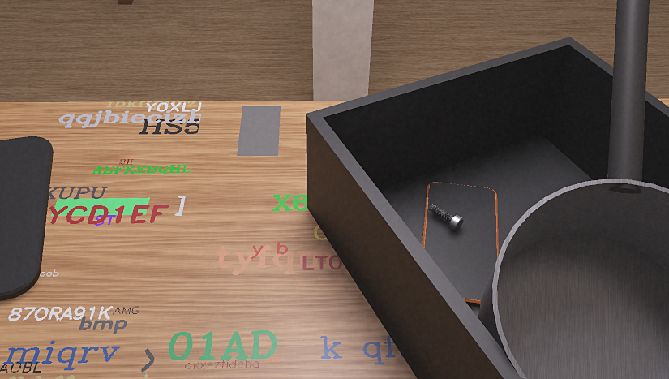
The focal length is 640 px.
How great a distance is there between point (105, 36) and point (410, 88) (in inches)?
91.96

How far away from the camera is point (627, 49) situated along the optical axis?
1.486 feet

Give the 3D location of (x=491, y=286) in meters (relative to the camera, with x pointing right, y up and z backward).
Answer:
(0.102, -0.063, -0.420)

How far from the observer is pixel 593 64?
0.63 meters

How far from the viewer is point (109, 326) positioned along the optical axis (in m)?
0.55

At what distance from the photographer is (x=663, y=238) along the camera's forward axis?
0.47 meters

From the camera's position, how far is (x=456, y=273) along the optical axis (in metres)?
0.58

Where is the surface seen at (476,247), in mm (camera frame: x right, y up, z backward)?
(133, -54, -601)

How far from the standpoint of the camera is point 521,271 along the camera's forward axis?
0.50m

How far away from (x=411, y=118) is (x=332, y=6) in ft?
4.01

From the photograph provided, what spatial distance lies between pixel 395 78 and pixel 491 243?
1907mm

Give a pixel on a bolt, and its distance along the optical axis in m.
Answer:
[448, 217], 0.613 m

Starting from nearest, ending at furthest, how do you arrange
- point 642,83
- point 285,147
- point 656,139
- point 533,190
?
point 642,83
point 656,139
point 533,190
point 285,147

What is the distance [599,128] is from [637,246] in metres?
0.19

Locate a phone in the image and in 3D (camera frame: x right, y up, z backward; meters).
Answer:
(465, 244), at (0.123, -0.052, -0.603)

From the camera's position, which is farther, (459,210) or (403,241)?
(459,210)

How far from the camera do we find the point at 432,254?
594mm

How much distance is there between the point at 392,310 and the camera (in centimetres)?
52.0

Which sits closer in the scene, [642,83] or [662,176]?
[642,83]
